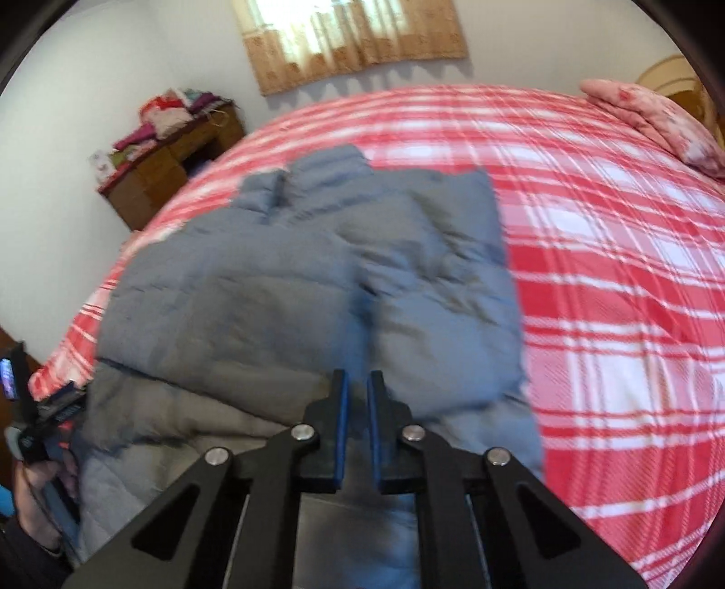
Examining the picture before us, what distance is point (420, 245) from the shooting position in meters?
0.187

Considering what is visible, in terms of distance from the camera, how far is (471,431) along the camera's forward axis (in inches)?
4.26

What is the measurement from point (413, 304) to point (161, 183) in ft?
5.902

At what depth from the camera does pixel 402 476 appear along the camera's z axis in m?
0.063

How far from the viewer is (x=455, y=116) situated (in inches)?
18.28

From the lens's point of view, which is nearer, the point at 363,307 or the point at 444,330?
the point at 444,330

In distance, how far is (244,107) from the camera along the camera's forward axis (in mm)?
1689

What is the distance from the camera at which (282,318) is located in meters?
0.151

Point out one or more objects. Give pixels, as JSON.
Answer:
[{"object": "pink pillow", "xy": [656, 117]}]

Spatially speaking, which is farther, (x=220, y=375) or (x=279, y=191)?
(x=279, y=191)

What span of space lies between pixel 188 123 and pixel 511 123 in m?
1.940

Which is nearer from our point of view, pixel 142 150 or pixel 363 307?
pixel 363 307

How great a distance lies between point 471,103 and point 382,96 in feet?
1.231

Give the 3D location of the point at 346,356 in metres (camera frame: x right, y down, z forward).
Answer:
(-0.003, 0.024, 0.142)

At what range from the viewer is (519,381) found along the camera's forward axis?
120mm

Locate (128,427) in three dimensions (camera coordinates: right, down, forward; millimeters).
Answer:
(-175, 92, 150)

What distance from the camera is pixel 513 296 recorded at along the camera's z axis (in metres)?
0.157
